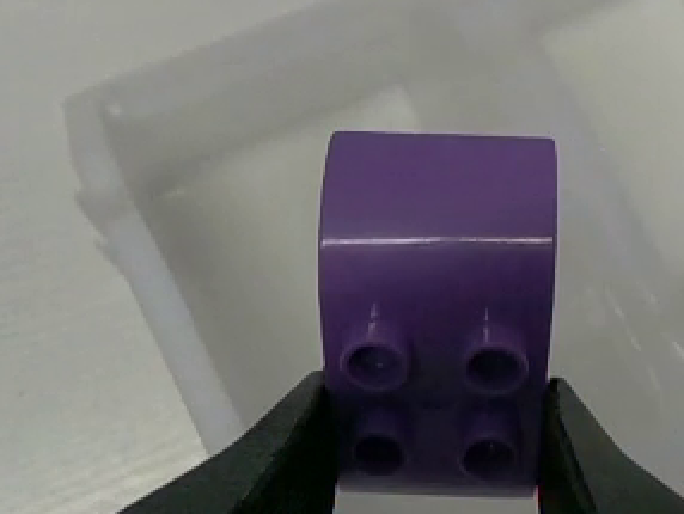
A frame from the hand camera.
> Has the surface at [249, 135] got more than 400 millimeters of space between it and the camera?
No
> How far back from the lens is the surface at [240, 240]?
327 millimeters
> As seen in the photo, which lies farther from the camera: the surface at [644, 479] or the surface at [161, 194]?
The surface at [161, 194]
